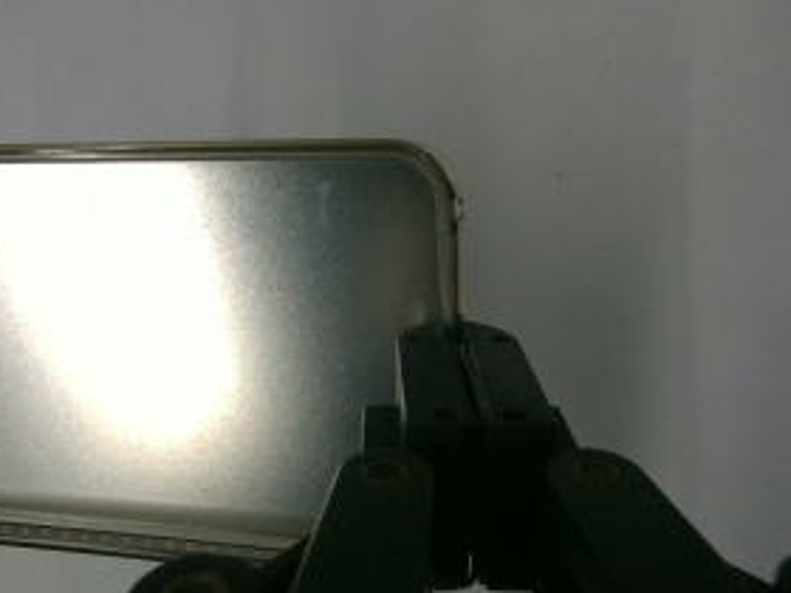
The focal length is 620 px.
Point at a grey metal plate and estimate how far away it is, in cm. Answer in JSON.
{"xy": [179, 289], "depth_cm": 10.5}
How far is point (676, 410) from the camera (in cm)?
16.2
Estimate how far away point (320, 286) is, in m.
0.101
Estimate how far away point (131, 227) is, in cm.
10.5
